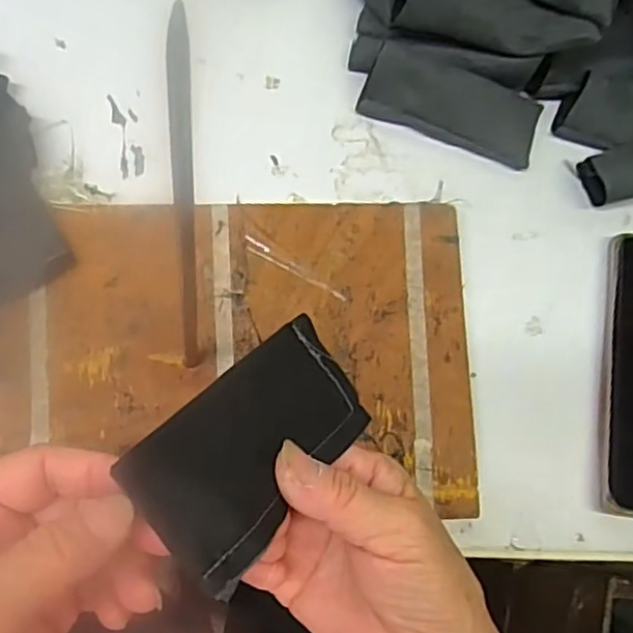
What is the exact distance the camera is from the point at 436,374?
1.200 ft

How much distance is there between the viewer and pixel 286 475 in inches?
8.73

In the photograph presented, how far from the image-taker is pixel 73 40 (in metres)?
0.40

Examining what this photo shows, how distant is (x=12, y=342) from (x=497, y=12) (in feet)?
1.01

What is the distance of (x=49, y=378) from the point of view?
1.059ft

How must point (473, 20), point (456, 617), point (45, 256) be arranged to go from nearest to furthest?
point (456, 617) → point (45, 256) → point (473, 20)

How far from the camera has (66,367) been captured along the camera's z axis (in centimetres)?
32.7

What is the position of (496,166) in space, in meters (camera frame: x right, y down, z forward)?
(0.102, -0.083, 0.424)

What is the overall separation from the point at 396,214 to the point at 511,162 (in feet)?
0.27

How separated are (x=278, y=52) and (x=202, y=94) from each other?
5.3 cm

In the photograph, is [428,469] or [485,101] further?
[485,101]

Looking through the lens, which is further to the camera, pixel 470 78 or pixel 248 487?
pixel 470 78

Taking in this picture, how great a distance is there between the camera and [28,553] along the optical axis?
166 mm

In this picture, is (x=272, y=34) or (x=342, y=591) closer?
(x=342, y=591)

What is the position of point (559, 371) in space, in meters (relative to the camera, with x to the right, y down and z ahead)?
(0.136, 0.035, 0.392)

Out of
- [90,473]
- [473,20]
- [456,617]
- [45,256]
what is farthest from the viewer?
[473,20]

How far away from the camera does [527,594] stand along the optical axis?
746 millimetres

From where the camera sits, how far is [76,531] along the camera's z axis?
0.17 metres

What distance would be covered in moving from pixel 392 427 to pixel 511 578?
1.721 ft

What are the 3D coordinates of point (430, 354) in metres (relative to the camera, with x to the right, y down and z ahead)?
(0.060, 0.024, 0.369)

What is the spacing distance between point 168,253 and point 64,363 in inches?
3.25

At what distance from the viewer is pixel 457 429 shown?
361 mm

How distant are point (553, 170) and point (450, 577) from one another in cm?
28.5
